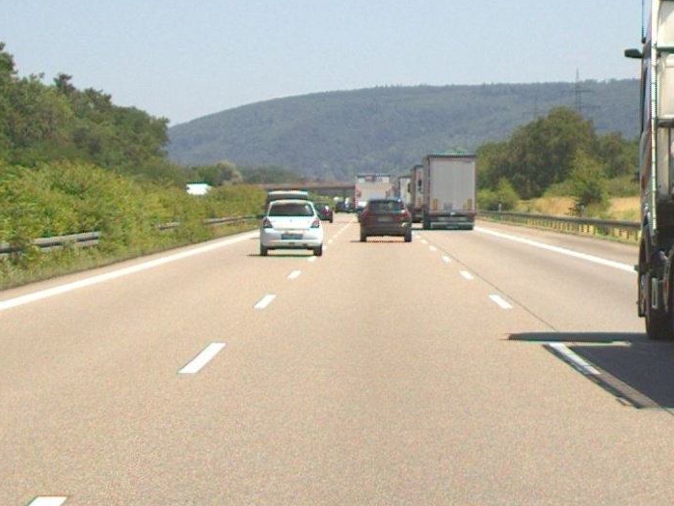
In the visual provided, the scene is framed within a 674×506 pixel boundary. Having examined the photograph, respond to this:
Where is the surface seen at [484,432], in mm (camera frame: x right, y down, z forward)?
(949, 1140, 21250)

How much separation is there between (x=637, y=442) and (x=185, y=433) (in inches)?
114

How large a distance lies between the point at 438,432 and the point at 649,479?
3.79m

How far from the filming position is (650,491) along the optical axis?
17258 millimetres

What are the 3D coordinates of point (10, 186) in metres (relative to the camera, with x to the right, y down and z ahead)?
(-5.77, -1.16, 58.39)

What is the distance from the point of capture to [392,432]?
21.2 metres

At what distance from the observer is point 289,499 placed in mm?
16786

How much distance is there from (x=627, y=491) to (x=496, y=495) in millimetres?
761

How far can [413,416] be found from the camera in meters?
23.0

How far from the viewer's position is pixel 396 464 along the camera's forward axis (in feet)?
62.3

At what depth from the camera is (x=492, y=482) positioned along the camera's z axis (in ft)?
58.2

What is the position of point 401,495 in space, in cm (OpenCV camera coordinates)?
(33, 124, 1699)

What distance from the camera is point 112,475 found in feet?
59.4

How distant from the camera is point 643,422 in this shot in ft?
73.3

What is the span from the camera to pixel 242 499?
16.7 m
